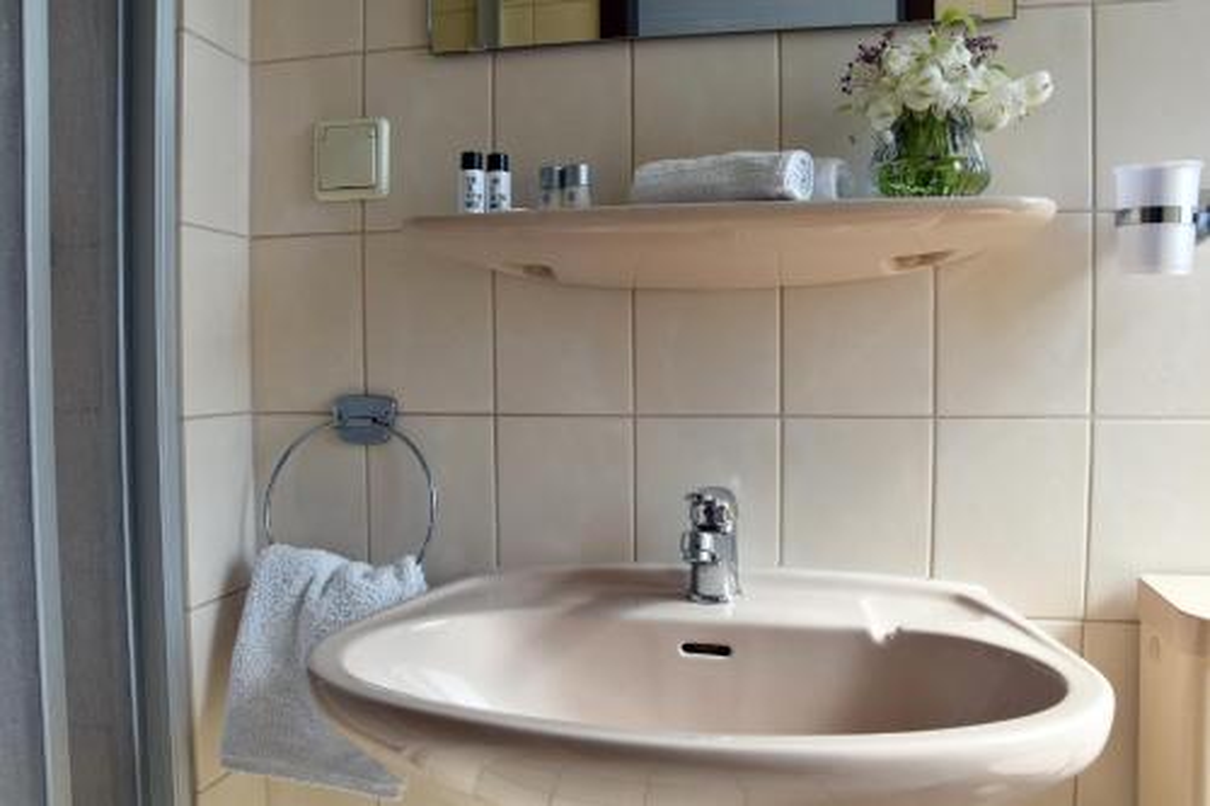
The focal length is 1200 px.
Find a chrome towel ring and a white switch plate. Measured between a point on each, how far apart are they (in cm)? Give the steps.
Chrome towel ring: at (356, 432), depth: about 129.4 cm
White switch plate: at (352, 158), depth: about 128.5 cm
Difference across the image: about 29.4 cm
Depth difference = 129.4 - 128.5 = 0.9 cm
Total distance = sqrt(difference across the image^2 + depth difference^2) = sqrt(29.4^2 + 0.9^2) = 29.4 cm
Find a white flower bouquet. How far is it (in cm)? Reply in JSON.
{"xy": [937, 105], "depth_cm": 108.5}
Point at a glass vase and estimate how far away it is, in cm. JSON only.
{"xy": [930, 158], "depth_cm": 109.3}
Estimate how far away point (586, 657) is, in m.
1.15
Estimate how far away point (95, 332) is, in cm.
116.0
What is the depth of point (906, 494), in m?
1.20
